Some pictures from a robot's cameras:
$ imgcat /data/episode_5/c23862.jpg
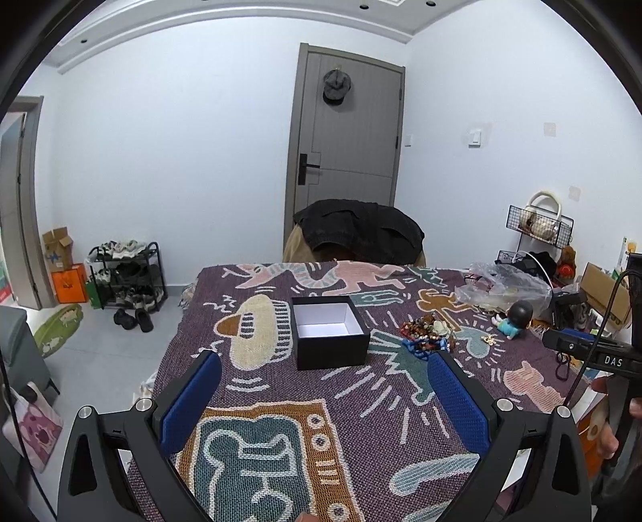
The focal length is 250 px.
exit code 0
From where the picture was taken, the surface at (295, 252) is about 845 millimetres away.
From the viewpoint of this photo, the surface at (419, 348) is 399 millimetres away.
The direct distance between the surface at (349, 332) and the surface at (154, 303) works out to 1767 millimetres.
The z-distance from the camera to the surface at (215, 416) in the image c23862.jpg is 245 millimetres.
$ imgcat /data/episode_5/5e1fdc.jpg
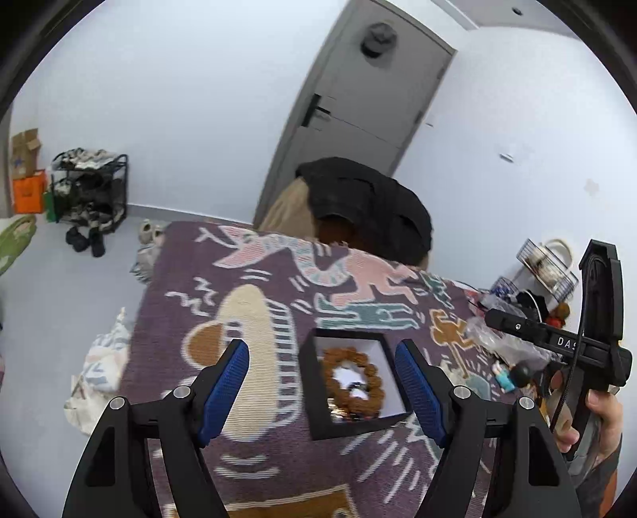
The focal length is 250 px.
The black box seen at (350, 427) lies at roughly 206 millimetres from the camera.
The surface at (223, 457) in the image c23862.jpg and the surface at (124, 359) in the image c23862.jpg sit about 1478 millimetres from each other.
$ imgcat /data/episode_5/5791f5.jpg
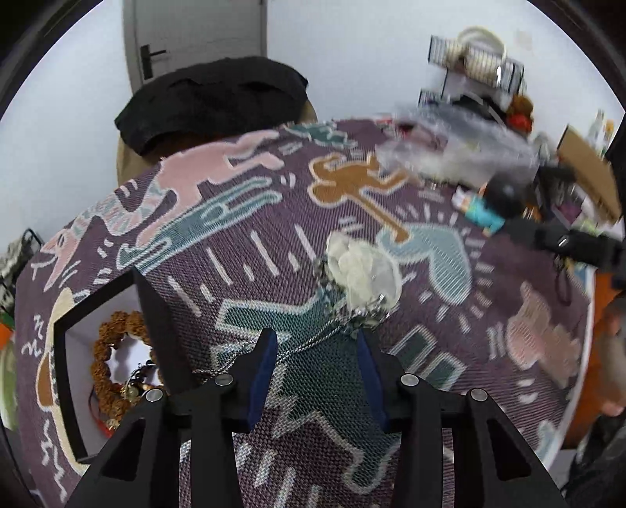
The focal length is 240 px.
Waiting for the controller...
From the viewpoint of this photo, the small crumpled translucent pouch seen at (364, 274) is 192 millimetres away.
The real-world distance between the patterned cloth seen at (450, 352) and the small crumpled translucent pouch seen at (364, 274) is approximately 101 millimetres.
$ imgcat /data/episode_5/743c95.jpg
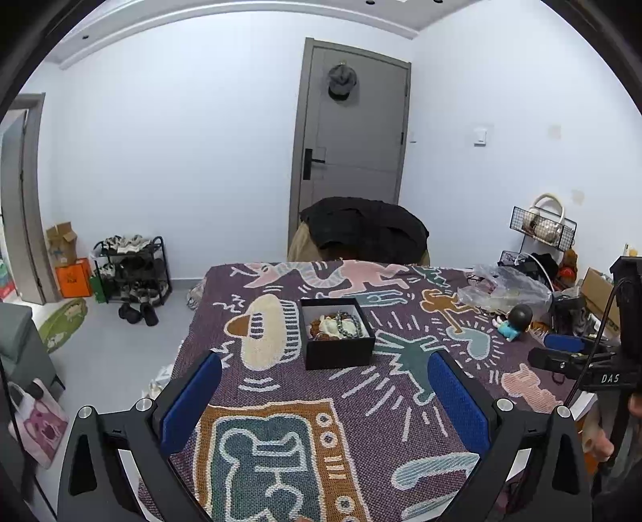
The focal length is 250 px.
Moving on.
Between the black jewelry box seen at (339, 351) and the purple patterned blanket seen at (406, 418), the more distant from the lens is the black jewelry box.
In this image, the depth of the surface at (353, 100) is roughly 1507 millimetres.
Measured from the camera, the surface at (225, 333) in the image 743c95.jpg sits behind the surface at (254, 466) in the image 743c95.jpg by 205 millimetres.
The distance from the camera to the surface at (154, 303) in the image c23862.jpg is 1574 millimetres.
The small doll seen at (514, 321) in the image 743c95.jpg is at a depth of 427 millimetres.
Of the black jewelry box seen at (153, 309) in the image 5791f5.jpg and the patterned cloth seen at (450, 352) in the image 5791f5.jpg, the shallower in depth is the black jewelry box.
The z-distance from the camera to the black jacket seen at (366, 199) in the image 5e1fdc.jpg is 687 millimetres.
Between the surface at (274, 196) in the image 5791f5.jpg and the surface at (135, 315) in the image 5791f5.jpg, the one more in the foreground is the surface at (135, 315) in the image 5791f5.jpg.
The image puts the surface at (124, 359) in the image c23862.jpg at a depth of 1105 millimetres.
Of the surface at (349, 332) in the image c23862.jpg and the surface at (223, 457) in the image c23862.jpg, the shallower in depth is the surface at (223, 457) in the image c23862.jpg.
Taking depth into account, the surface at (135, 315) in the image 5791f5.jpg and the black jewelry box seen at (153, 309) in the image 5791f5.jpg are 26 millimetres apart.
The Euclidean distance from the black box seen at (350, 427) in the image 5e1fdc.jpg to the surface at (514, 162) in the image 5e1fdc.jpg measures 1333 millimetres.
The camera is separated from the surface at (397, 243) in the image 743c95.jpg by 869 millimetres.
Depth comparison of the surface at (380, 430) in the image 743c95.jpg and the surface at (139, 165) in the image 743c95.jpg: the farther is the surface at (139, 165) in the image 743c95.jpg.
